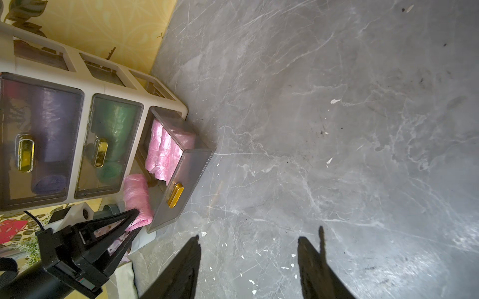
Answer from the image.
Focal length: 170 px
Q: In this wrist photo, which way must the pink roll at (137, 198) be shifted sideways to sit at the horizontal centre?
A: right
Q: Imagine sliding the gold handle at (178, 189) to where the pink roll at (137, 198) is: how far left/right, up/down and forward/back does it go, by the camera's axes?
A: 7.0 cm left, 1.4 cm down, 0.4 cm back
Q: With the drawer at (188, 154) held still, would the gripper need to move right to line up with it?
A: no
